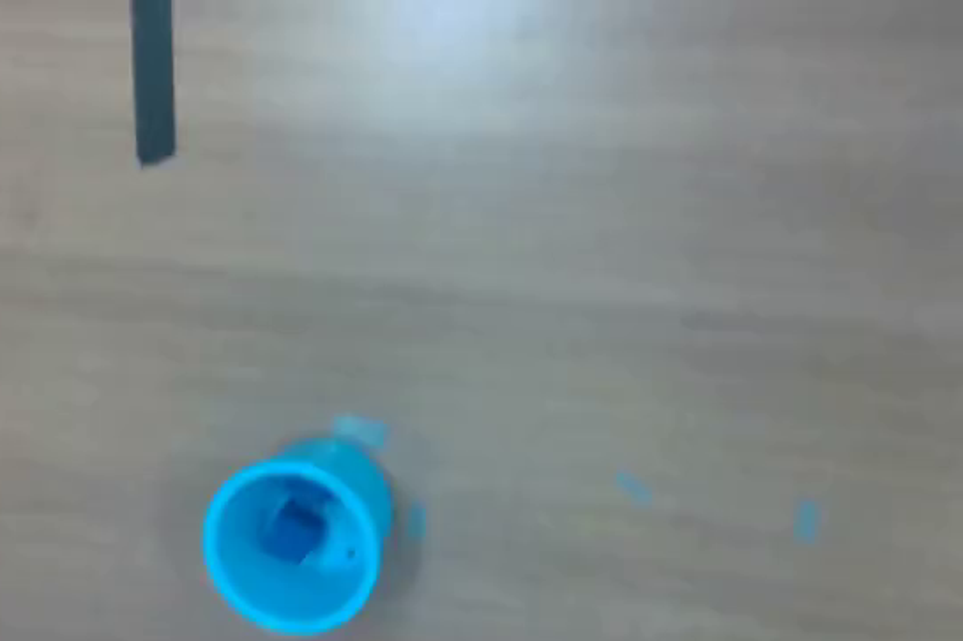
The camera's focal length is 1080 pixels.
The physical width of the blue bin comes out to 10 centimeters.
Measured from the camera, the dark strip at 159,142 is 60 centimeters away.
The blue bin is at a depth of 62 centimeters.
